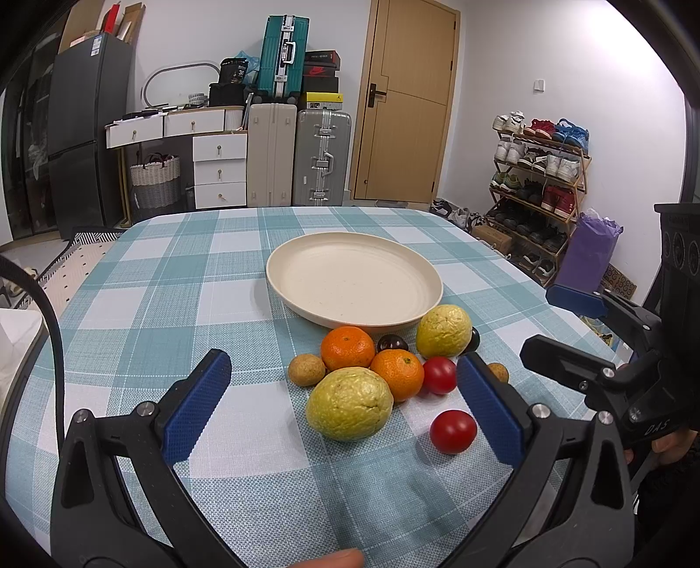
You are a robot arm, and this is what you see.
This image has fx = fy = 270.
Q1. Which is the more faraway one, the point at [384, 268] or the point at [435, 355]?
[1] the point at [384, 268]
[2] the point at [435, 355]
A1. [1]

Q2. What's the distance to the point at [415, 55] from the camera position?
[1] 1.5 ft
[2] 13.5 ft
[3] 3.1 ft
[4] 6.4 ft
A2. [4]

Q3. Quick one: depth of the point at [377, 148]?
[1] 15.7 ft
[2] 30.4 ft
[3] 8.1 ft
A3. [3]

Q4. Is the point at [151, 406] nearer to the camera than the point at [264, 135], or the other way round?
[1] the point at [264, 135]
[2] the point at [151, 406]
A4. [2]

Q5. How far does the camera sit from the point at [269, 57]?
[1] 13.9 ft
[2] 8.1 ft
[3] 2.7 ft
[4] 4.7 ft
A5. [4]

